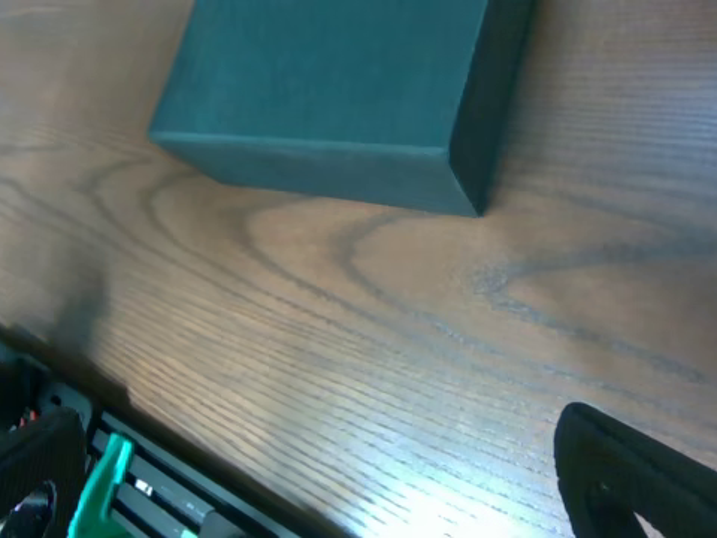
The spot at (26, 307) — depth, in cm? Around 45.4cm
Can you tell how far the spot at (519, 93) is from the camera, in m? Around 0.295m
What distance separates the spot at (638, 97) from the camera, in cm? Around 26.7cm
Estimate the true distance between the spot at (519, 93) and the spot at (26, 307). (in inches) Around 18.8in
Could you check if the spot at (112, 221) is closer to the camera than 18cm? No
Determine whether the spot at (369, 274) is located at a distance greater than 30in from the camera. No
